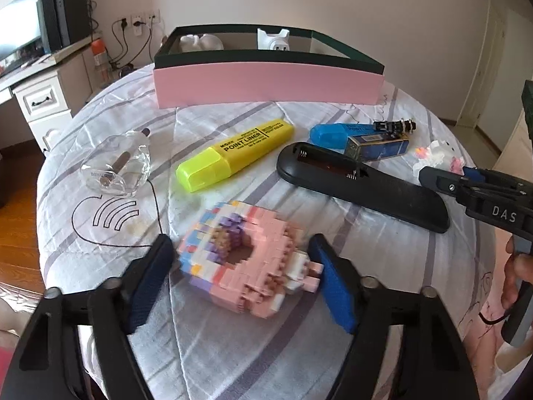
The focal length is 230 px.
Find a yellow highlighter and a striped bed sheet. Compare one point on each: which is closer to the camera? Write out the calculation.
Yellow highlighter: at (233, 155), depth ≈ 15.1 cm
Striped bed sheet: at (244, 358), depth ≈ 7.5 cm
Comparison: 7.5 < 15.1
Answer: striped bed sheet
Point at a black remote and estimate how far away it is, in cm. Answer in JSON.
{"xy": [361, 186], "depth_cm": 13.5}
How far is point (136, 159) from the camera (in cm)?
16.2
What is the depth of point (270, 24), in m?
1.123
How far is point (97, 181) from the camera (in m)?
0.140
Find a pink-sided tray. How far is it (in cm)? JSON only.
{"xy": [265, 86], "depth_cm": 22.8}
